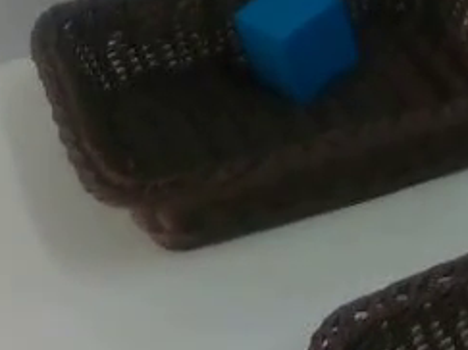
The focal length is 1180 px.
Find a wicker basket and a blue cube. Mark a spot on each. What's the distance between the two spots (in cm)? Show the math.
Wicker basket: pixel (170, 131), depth ≈ 70.5 cm
Blue cube: pixel (295, 31), depth ≈ 68.6 cm
Offset across the image ≈ 9.5 cm
Depth offset = 70.5 − 68.6 = 1.9 cm
Straight-line distance = √(offset across the image² + depth offset²) = √(9.5² + 1.9²) = 9.7 cm
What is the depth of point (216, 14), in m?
0.738
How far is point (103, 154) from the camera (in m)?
0.612
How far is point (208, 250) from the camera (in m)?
0.654
